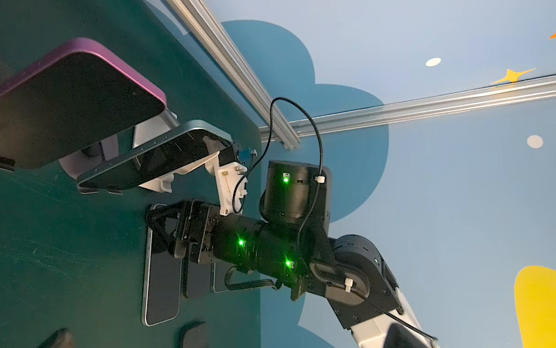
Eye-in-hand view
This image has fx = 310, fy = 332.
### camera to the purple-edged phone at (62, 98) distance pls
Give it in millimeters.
155

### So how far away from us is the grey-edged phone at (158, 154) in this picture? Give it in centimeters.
25.5

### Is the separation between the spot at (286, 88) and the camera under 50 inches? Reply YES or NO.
YES

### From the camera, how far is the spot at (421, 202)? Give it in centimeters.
75.3

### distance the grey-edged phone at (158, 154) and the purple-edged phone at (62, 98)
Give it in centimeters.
10.4

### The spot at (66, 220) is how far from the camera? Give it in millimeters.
276

